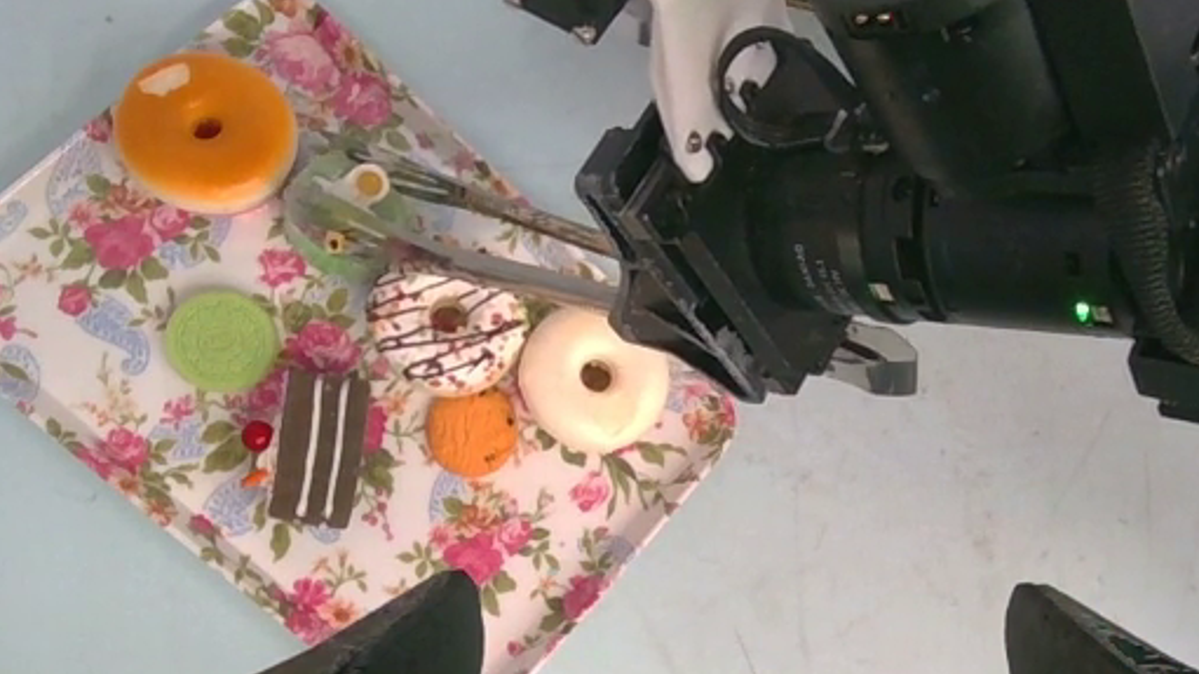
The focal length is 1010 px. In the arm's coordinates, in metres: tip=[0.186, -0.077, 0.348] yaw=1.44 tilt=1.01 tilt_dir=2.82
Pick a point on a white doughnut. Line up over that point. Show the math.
White doughnut: at (587, 376)
Spot straight below the gripper: (525, 587)
Error right in the picture: about 0.025 m
Error up in the picture: about 0.099 m
Picture right, in the arm's axes = (cos(yaw), sin(yaw)) = (cos(1.44), sin(1.44)) = (0.130, 0.991)
Picture up, in the arm's axes = (-sin(yaw), cos(yaw)) = (-0.991, 0.130)
Move = error right * picture right + error up * picture up = 0.025 * (0.130, 0.991) + 0.099 * (-0.991, 0.130) = (-0.095, 0.038) m
New position = tip + move = (0.186, -0.077) + (-0.095, 0.038) = (0.091, -0.039) m
Length of the move = sqrt((-0.095)^2 + 0.038^2) = 0.102 m
Lined up already (within 0.02 m)? 0.102 >= 0.02, so no
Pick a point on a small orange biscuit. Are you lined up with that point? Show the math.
Small orange biscuit: at (470, 423)
Spot straight below the gripper: (525, 587)
Error right in the picture: about -0.027 m
Error up in the picture: about 0.075 m
Picture right, in the arm's axes = (cos(yaw), sin(yaw)) = (cos(1.44), sin(1.44)) = (0.130, 0.991)
Picture up, in the arm's axes = (-sin(yaw), cos(yaw)) = (-0.991, 0.130)
Move = error right * picture right + error up * picture up = -0.027 * (0.130, 0.991) + 0.075 * (-0.991, 0.130) = (-0.078, -0.017) m
New position = tip + move = (0.186, -0.077) + (-0.078, -0.017) = (0.108, -0.094) m
Length of the move = sqrt((-0.078)^2 + (-0.017)^2) = 0.080 m
Lined up (within 0.02 m)? 0.080 >= 0.02, so no
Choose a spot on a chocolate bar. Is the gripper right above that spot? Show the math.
Chocolate bar: at (317, 456)
Spot straight below the gripper: (525, 587)
Error right in the picture: about -0.090 m
Error up in the picture: about 0.056 m
Picture right, in the arm's axes = (cos(yaw), sin(yaw)) = (cos(1.44), sin(1.44)) = (0.130, 0.991)
Picture up, in the arm's axes = (-sin(yaw), cos(yaw)) = (-0.991, 0.130)
Move = error right * picture right + error up * picture up = -0.090 * (0.130, 0.991) + 0.056 * (-0.991, 0.130) = (-0.067, -0.082) m
New position = tip + move = (0.186, -0.077) + (-0.067, -0.082) = (0.119, -0.159) m
Length of the move = sqrt((-0.067)^2 + (-0.082)^2) = 0.106 m
Lined up (within 0.02 m)? 0.106 >= 0.02, so no
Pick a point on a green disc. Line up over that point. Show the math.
Green disc: at (221, 339)
Spot straight below the gripper: (525, 587)
Error right in the picture: about -0.132 m
Error up in the picture: about 0.107 m
Picture right, in the arm's axes = (cos(yaw), sin(yaw)) = (cos(1.44), sin(1.44)) = (0.130, 0.991)
Picture up, in the arm's axes = (-sin(yaw), cos(yaw)) = (-0.991, 0.130)
Move = error right * picture right + error up * picture up = -0.132 * (0.130, 0.991) + 0.107 * (-0.991, 0.130) = (-0.123, -0.117) m
New position = tip + move = (0.186, -0.077) + (-0.123, -0.117) = (0.063, -0.194) m
Length of the move = sqrt((-0.123)^2 + (-0.117)^2) = 0.170 m
Lined up already (within 0.02 m)? 0.170 >= 0.02, so no
